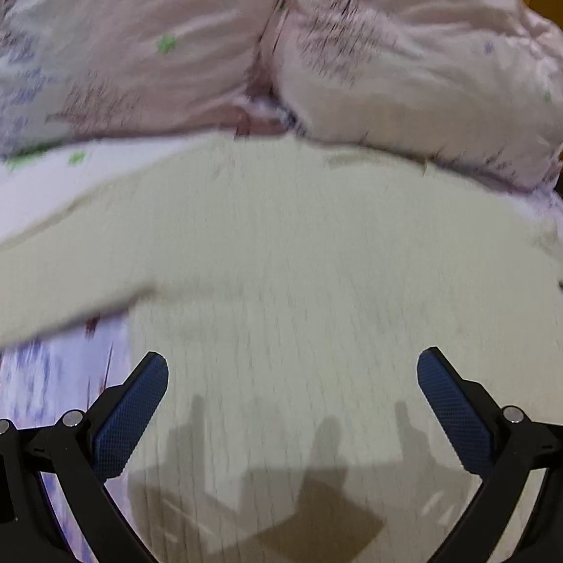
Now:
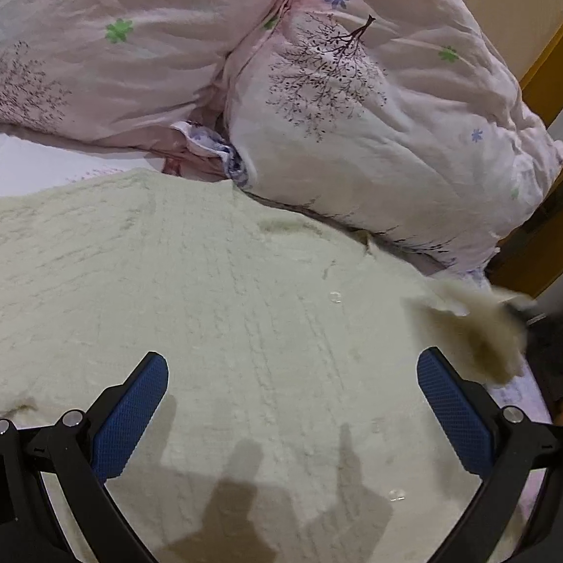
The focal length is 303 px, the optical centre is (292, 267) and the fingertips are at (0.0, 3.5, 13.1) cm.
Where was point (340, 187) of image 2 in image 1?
[383, 119]
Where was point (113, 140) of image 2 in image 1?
[188, 123]
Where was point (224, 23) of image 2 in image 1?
[246, 16]
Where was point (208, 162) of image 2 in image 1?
[269, 125]
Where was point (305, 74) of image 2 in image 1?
[323, 36]
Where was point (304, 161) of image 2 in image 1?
[346, 103]
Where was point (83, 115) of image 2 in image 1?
[158, 111]
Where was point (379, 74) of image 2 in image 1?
[383, 18]
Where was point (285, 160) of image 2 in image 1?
[331, 105]
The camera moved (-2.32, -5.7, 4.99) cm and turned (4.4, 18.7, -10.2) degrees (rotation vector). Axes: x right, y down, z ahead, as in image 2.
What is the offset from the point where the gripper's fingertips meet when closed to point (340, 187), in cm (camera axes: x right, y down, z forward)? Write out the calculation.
In image 1: (383, 119)
Lens distortion: too large to triangulate
Depth ≈ 30.4 cm
Right of the camera ≈ 5.0 cm
Down from the camera ≈ -8.3 cm
Offset = (right, down, depth) - fingertips = (5.0, -8.3, 30.4) - (0.0, 3.5, 13.1) = (5.0, -11.8, 17.3) cm
If I closed now, would that point be between the fingertips? no
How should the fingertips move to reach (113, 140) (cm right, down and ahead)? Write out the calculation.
In image 1: (188, 123)
Lens distortion: significant, but it mostly cancels in the depth
With the camera's turn undone = (188, 123) rotated by (-4.4, -18.7, 10.2) degrees = (98, 102)
Shift in y = 102 - 140 = -38 px
Pixels from centre = 102 - 267 = -165 px
Depth = (focal length * move down - pixels from centre * move ahead) / shift = (303 * (-5.7) - (-165) * 4.99) / (-38) = (-1727.1 - (-823.35)) / (-38) = -903.75 / (-38) = 23.8 cm
Right of the camera ≈ -17.4 cm
Down from the camera ≈ -12.4 cm
Offset = (right, down, depth) - fingertips = (-17.4, -12.4, 23.8) - (0.0, 3.5, 13.1) = (-17.4, -15.9, 10.7) cm
If I closed now, would that point be between the fingertips? no
